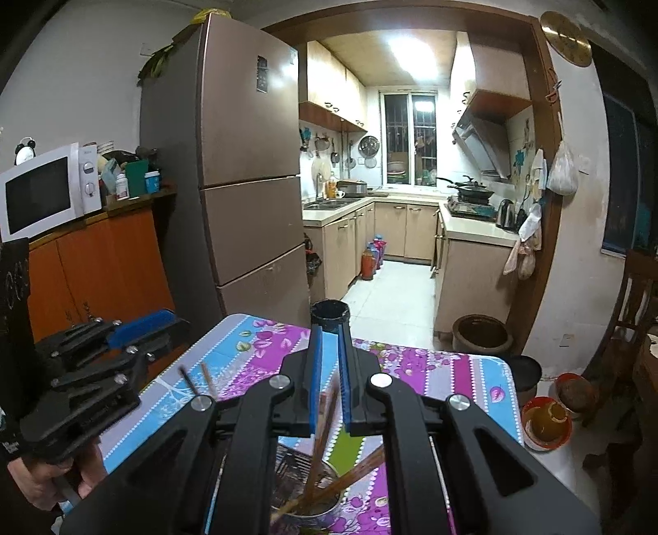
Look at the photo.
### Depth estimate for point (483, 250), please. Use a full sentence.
From the viewpoint of this photo, point (483, 250) is 1.29 metres away.

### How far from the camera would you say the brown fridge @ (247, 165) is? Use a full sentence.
The depth at the brown fridge @ (247, 165) is 0.84 metres.

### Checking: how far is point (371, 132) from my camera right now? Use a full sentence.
Point (371, 132) is at a depth of 2.96 metres.

